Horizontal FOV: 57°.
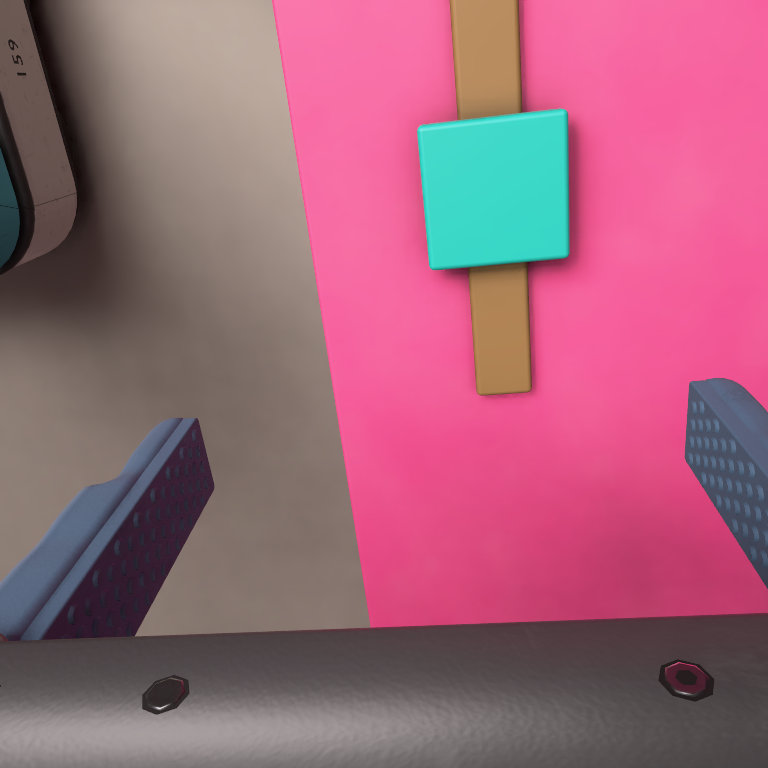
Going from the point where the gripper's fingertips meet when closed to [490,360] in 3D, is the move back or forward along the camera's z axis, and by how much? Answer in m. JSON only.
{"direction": "forward", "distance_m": 0.111}

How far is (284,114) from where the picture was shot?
986 millimetres

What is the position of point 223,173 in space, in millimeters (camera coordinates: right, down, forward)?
(-235, -309, 1026)

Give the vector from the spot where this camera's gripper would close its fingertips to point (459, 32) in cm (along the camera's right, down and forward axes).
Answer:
(1.2, -12.7, 6.5)

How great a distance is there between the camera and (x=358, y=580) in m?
1.309

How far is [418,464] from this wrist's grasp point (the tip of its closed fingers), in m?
0.140

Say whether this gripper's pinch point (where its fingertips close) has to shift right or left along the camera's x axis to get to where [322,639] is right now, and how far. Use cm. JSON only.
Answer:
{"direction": "left", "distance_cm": 1.9}

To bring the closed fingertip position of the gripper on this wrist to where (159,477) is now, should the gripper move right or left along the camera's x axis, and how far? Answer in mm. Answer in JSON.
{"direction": "left", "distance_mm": 58}

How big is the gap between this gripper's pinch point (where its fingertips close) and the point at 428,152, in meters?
0.117

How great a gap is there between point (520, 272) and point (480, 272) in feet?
0.048

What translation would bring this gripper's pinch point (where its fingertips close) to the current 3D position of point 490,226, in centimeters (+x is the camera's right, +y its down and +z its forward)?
(2.5, -6.8, 8.2)

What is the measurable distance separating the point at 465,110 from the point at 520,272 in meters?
0.060

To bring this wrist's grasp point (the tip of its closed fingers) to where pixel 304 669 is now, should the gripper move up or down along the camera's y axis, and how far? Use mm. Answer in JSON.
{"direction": "down", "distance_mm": 17}

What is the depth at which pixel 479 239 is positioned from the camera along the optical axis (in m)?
0.247

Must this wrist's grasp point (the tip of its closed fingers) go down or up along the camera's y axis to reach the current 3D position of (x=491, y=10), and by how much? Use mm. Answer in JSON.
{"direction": "up", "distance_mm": 133}

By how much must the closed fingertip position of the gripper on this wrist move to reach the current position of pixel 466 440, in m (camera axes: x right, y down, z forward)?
(0.022, 0.011, 0.131)

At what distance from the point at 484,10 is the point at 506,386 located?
0.133 metres

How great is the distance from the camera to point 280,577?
4.333 ft

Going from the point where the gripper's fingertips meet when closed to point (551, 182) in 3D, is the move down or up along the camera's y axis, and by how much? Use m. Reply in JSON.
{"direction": "up", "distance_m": 0.081}

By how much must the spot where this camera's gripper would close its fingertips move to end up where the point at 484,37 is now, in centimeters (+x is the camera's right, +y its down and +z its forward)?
(2.0, -12.5, 6.5)
